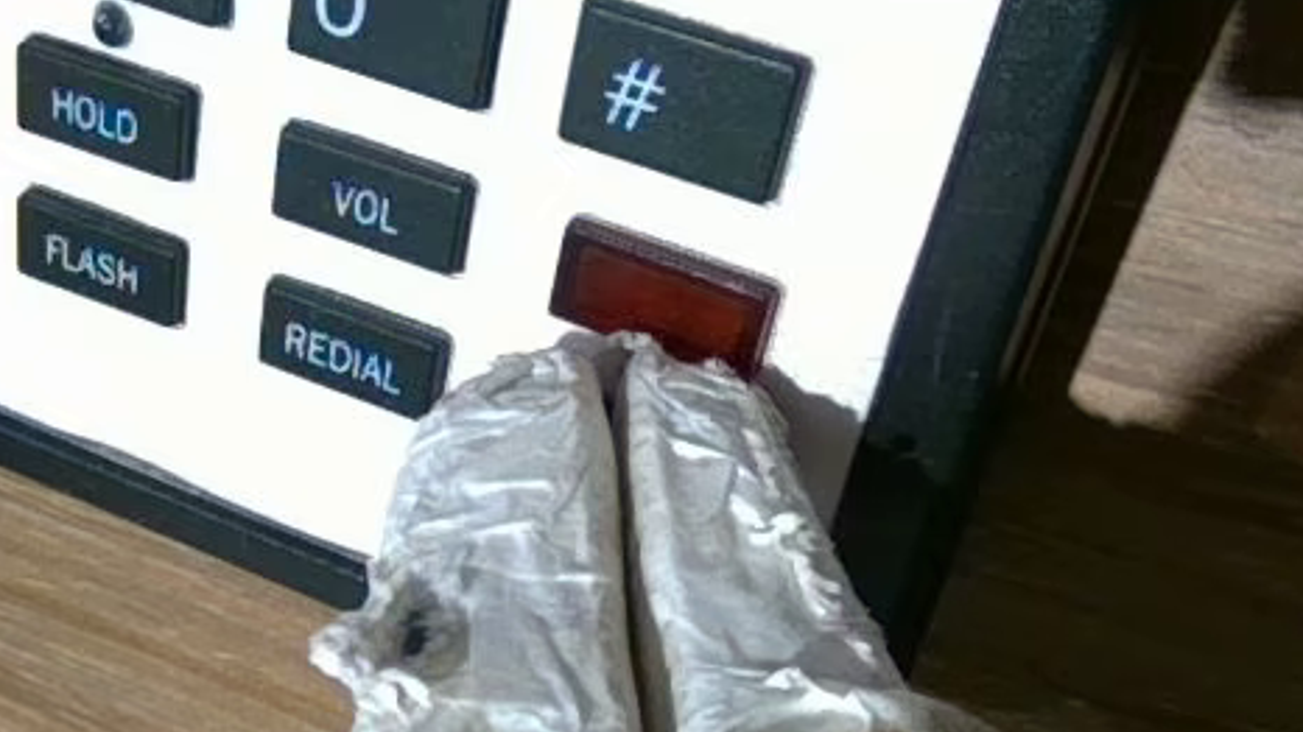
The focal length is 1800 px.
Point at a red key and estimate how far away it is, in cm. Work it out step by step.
Pixel: (664, 291)
Edge pixels: (558, 265), (769, 329)
Size in the image = sqrt((769 - 558)**2 + (329 - 265)**2) = 220 px
Physical size ~ 1.5 cm
Depth = focal length * physical size / size in the image = 1800 * 1.5 / 220 = 12.3 cm
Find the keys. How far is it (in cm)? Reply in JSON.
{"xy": [398, 15], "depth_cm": 11.8}
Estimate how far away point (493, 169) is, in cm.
12.1
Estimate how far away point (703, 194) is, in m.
0.12
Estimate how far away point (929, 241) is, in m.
0.11
